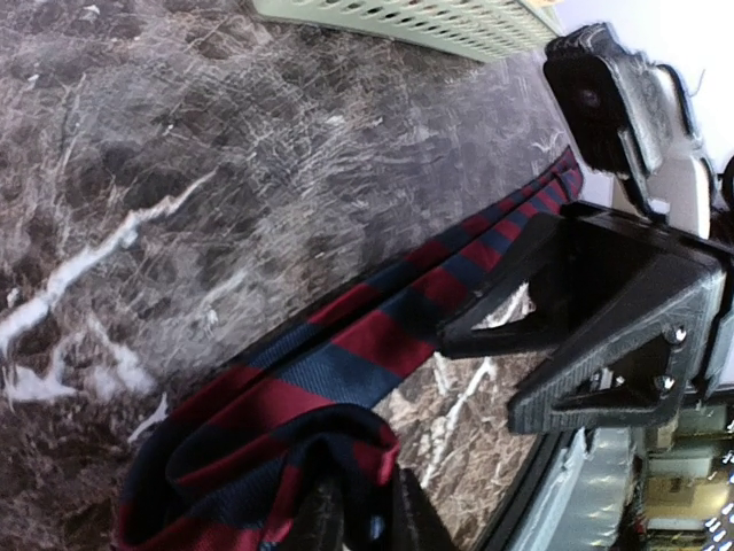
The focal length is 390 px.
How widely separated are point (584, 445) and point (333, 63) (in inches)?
18.03

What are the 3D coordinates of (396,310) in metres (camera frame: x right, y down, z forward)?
(0.016, 0.014, 0.163)

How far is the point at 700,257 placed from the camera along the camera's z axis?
0.331 ft

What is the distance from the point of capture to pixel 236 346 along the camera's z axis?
0.401ft

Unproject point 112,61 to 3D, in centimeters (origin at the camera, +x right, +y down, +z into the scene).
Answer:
(-8.1, -7.1, 9.9)

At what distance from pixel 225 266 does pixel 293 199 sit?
0.129 ft

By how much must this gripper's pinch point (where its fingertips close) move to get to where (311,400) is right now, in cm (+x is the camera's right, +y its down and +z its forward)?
(-1.8, -1.3, 3.5)

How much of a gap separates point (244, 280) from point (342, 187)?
0.207 ft

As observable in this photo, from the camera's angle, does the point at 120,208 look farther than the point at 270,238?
No

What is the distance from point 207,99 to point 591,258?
0.17m

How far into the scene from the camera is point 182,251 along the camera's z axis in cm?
11.3

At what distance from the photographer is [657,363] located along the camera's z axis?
10.9 cm

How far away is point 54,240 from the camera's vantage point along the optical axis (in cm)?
8.5

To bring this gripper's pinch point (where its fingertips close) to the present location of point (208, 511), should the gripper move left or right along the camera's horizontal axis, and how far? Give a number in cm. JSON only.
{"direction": "left", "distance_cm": 4.0}

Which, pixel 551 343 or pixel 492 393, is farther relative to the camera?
pixel 492 393

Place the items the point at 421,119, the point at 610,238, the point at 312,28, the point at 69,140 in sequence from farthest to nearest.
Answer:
the point at 421,119
the point at 312,28
the point at 610,238
the point at 69,140

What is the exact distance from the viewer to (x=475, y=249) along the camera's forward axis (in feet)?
0.72

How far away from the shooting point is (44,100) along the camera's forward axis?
0.08 metres

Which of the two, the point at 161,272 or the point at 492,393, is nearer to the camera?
the point at 161,272

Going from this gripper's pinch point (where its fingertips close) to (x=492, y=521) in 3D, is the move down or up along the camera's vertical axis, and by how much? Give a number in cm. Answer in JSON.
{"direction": "down", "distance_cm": 11.2}

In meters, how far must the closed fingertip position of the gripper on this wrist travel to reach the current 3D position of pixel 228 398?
0.05

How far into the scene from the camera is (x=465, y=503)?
0.20m

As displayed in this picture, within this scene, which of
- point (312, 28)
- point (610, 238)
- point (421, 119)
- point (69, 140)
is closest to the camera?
point (69, 140)

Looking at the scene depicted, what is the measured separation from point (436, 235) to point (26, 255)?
0.19 metres

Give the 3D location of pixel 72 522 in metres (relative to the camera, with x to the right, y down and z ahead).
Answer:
(-0.079, 0.068, 0.074)

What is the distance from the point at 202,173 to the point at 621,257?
0.16 metres

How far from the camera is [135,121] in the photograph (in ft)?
0.34
